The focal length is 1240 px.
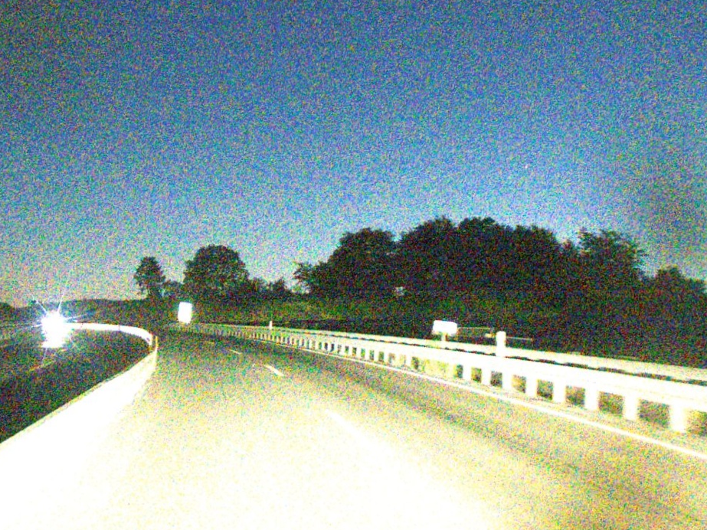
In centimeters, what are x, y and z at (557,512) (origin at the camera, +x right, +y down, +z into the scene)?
(161, 188, 987)

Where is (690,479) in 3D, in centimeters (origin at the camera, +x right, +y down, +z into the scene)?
(319, 195, 1193)

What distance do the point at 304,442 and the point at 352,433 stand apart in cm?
137

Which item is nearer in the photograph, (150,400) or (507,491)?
(507,491)

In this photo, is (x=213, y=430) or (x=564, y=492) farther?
(x=213, y=430)

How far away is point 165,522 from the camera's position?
350 inches

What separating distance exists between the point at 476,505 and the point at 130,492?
2927mm

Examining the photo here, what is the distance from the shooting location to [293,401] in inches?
849

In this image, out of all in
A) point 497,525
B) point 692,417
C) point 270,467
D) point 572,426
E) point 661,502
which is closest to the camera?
point 497,525

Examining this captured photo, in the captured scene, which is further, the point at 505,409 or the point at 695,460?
the point at 505,409

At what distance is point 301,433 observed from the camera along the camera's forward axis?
1571 cm

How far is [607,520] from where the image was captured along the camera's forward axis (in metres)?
9.56

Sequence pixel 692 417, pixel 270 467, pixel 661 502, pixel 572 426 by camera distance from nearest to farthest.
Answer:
pixel 661 502 < pixel 270 467 < pixel 572 426 < pixel 692 417

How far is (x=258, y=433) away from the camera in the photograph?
15627 mm

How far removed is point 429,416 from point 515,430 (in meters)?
2.27

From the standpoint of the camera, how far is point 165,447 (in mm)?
13759

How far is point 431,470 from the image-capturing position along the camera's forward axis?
40.1 ft

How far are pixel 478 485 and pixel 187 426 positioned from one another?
604 centimetres

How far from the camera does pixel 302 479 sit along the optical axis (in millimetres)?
11280

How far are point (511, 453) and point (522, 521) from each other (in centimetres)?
453

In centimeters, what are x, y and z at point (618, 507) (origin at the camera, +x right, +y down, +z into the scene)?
(212, 186, 1004)

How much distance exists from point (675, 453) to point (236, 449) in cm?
496

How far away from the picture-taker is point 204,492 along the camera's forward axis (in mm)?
10487
